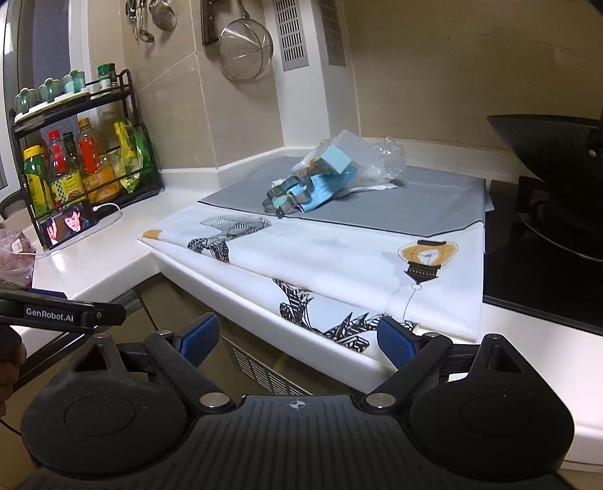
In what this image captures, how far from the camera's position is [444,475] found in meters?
0.032

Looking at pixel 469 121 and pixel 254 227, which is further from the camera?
pixel 469 121

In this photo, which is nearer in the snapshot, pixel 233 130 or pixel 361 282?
pixel 361 282

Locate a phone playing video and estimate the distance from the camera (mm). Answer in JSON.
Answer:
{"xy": [70, 224], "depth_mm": 555}

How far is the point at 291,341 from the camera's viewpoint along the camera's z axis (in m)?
0.222

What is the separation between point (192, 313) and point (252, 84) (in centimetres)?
53.9

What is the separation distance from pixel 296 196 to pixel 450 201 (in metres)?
0.239

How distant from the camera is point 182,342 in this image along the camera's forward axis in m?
0.097

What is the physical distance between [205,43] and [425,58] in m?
0.506

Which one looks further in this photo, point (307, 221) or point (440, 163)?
point (440, 163)

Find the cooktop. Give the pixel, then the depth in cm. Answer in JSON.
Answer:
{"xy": [535, 278], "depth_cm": 20.2}

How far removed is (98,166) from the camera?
23.75 inches

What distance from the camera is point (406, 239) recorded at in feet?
1.005

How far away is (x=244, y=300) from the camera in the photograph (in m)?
0.255

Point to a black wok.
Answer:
(557,150)

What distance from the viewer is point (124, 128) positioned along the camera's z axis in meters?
0.642

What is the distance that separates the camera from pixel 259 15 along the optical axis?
20.68 inches

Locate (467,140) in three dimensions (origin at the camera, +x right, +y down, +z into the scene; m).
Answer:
(0.396, -0.268, 0.548)

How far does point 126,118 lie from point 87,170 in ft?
0.875

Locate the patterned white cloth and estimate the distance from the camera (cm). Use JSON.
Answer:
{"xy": [338, 259], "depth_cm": 28.0}

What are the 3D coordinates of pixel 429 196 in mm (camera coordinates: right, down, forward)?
(207, -91, 417)
